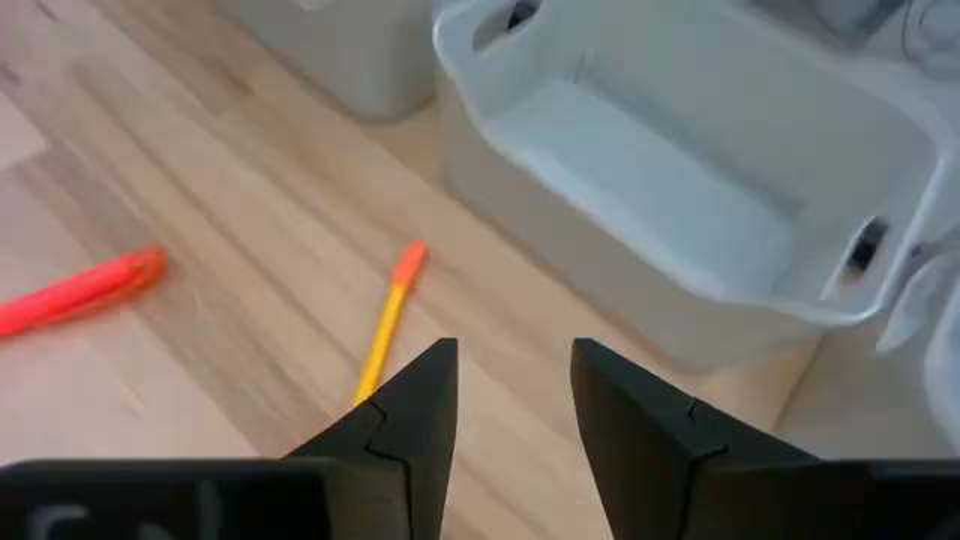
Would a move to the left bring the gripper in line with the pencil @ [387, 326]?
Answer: yep
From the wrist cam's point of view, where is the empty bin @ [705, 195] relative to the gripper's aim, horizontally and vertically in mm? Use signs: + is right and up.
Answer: 120, 0
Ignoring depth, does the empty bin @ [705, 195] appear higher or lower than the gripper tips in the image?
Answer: higher
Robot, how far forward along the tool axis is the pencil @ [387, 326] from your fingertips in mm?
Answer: 96
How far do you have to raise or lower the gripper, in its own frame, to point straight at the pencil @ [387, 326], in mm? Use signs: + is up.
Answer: -41
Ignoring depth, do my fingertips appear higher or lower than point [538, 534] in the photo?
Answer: higher
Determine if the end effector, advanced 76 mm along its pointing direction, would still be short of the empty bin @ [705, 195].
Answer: yep
